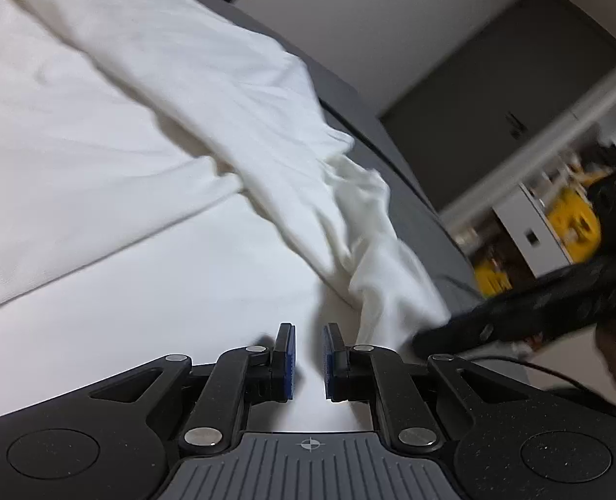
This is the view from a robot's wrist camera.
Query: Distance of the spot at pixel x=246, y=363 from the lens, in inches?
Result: Approximately 3.9 inches.
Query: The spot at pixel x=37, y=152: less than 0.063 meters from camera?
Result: Nope.
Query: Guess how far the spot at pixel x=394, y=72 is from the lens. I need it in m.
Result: Approximately 2.200 meters.
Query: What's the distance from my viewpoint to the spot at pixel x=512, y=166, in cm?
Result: Approximately 190.2 centimeters.
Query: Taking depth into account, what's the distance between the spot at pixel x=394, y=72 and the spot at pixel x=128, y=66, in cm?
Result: Approximately 239.2 centimeters.
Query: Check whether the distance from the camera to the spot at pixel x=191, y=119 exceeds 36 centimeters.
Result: Nope.
